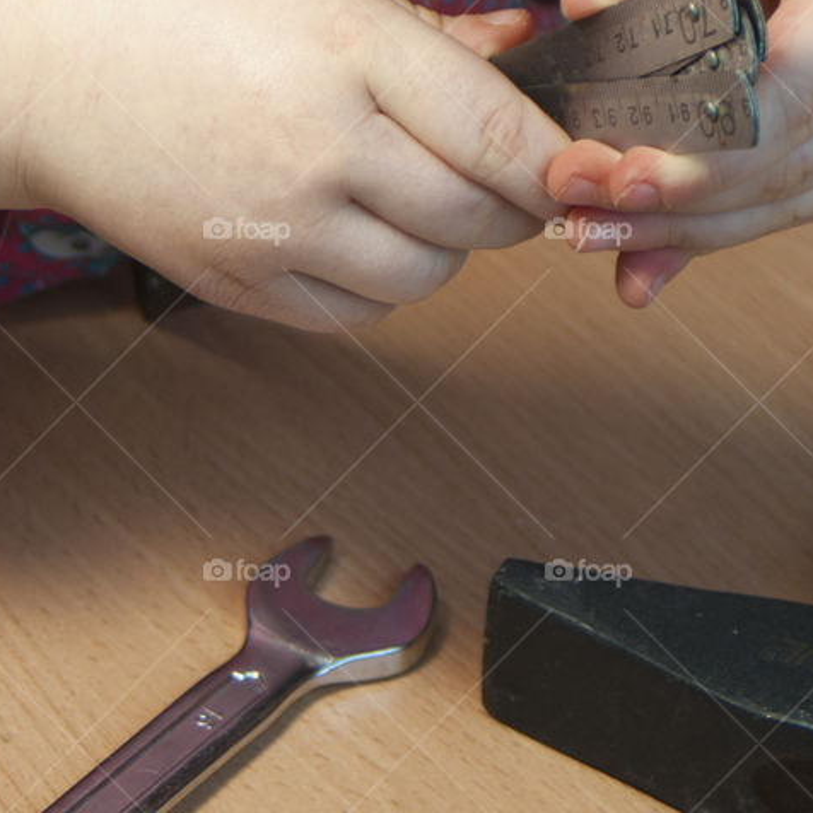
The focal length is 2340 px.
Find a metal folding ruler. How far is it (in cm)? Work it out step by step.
Location: (653, 69)
Endpoints: (506, 76), (762, 52)
Size in pixels = √((762 − 506)² + (76 − 52)²) = 257 px
True size ≈ 5.4 cm
Depth = focal length × true size ÷ size in pixels = 2340 × 5.4 ÷ 257 = 49.2 cm
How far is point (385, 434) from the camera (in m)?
0.601
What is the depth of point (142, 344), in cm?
62.4
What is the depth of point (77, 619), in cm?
56.0
